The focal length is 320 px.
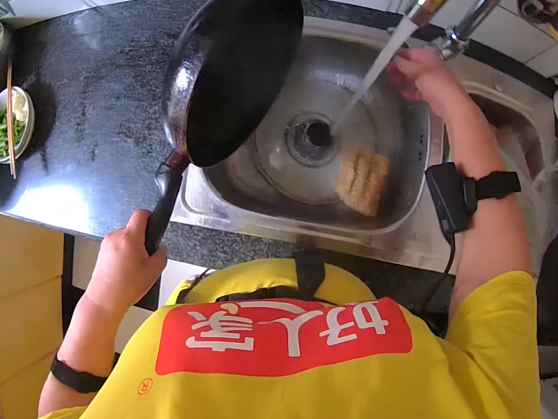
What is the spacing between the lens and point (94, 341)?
0.840 feet

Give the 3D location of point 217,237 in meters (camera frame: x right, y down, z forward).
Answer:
(-0.101, 0.047, 0.511)

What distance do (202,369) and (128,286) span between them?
0.144 metres

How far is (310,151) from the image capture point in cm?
61.2

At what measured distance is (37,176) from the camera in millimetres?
537

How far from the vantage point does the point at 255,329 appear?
0.232 m

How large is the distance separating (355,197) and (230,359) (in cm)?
42.8

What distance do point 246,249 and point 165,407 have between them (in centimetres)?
35.6

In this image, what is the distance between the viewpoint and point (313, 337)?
0.756 feet

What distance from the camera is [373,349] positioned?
0.207 metres

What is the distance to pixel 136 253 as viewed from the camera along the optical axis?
11.87 inches

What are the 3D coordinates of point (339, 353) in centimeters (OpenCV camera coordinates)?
(4.7, 10.1, 20.7)

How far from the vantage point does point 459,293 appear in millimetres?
289

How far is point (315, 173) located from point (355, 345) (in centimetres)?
46.8

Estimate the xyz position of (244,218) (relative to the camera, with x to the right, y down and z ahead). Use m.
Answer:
(-0.056, 0.014, 0.507)

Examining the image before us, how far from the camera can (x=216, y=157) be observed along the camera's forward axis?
44.8cm
